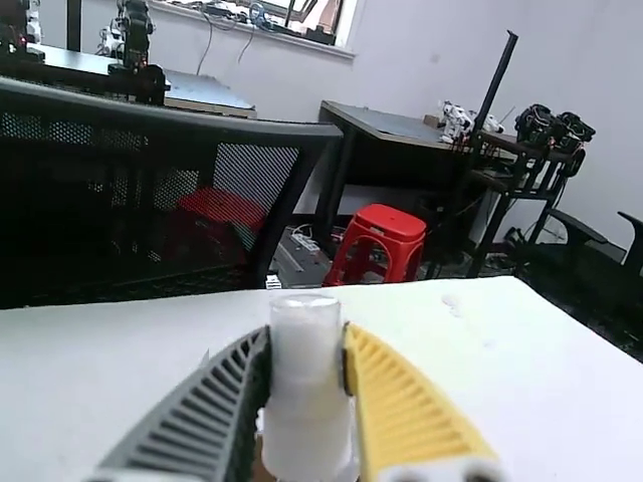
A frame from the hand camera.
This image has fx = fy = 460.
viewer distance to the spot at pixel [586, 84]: 2191 millimeters
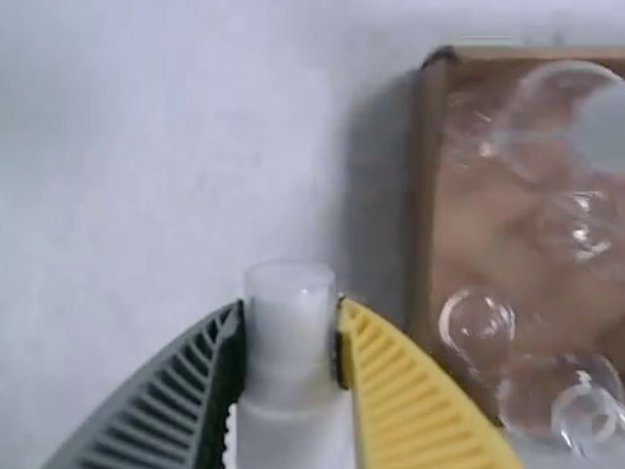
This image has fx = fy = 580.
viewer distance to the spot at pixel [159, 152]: 251 millimeters
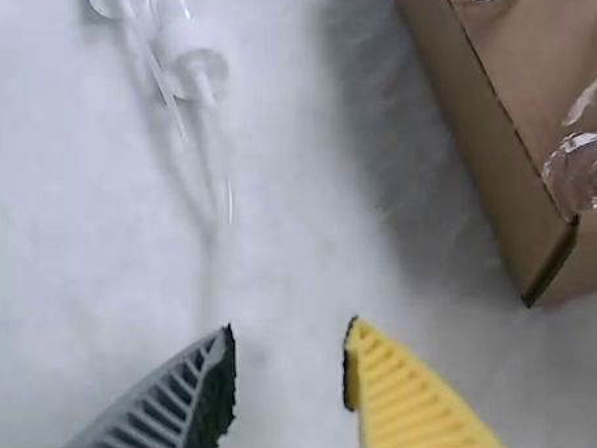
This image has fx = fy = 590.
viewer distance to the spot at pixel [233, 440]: 165 millimeters
